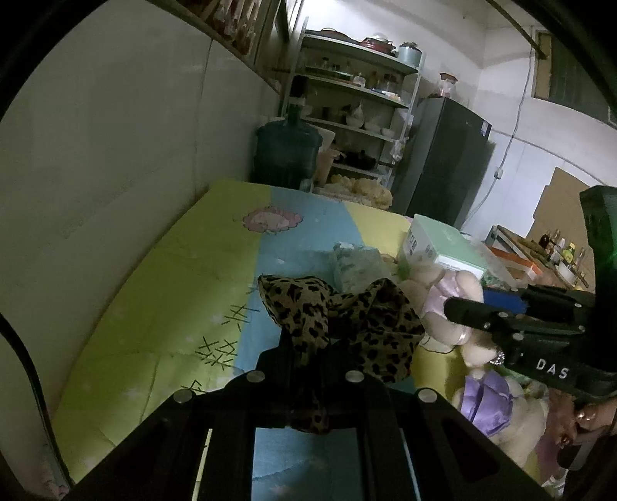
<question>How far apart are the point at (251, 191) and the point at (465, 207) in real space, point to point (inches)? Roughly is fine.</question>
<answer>90 inches.</answer>
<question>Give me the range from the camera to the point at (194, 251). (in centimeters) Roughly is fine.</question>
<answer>22 centimeters.</answer>
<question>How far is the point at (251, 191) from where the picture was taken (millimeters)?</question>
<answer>375 millimeters.</answer>
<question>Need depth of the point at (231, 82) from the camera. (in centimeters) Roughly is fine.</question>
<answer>34 centimeters.</answer>
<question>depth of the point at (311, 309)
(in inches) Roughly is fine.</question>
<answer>4 inches.</answer>
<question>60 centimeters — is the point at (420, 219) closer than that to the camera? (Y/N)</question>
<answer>Y.</answer>
